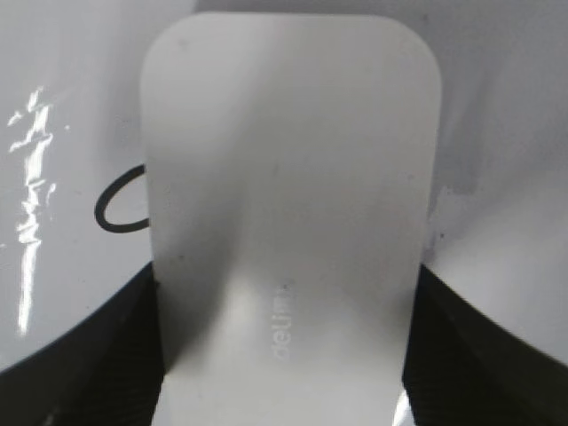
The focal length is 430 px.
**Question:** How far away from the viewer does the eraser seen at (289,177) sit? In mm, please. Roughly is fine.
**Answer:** 91

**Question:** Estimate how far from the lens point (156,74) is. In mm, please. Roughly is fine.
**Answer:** 87

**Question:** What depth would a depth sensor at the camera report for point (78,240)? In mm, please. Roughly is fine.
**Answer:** 169

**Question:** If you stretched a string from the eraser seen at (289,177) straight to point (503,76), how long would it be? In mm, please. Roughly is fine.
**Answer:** 79

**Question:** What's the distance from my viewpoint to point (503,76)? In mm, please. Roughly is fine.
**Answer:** 129

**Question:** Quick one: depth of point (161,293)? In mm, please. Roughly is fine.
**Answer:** 102

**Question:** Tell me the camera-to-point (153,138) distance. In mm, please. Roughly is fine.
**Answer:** 91

